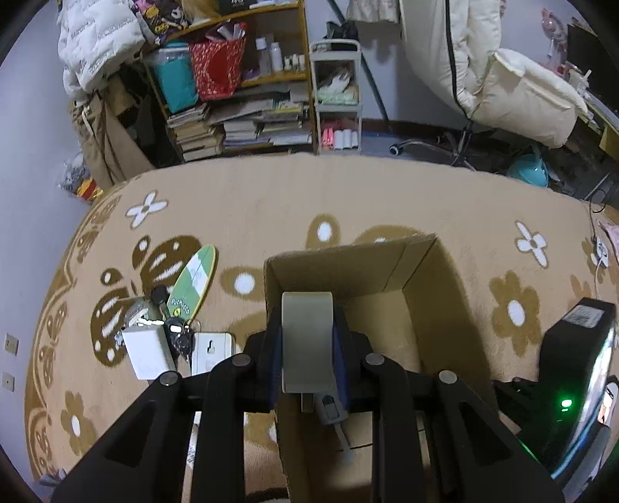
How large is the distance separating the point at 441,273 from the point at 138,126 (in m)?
1.384

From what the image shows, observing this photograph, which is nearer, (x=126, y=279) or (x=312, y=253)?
(x=312, y=253)

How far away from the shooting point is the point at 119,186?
48.6 cm

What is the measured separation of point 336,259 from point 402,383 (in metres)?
0.135

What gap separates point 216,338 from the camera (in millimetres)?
242

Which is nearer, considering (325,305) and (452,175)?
(325,305)

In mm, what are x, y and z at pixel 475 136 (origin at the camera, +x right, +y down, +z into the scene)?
(709, -491, 756)

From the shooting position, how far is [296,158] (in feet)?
1.413

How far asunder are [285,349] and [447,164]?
1183 mm

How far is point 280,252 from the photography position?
0.313 m

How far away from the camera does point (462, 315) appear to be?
5.87 inches

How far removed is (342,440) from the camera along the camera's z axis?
6.90 inches

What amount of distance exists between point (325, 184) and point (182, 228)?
243 millimetres

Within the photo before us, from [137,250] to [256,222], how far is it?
214 mm

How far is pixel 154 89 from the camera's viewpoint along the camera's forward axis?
0.723m

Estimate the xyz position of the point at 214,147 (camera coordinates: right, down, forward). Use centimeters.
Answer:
(-45.9, -50.2, 102.4)

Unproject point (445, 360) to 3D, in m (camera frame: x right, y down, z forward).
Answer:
(0.121, 0.096, 0.173)

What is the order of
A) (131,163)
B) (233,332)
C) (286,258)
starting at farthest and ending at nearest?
(131,163), (233,332), (286,258)

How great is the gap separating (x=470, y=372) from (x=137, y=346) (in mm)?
326

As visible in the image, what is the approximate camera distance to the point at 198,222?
352 mm

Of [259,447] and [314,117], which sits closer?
[259,447]

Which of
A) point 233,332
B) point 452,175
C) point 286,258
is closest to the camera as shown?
point 286,258

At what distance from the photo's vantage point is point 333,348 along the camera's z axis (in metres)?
0.100
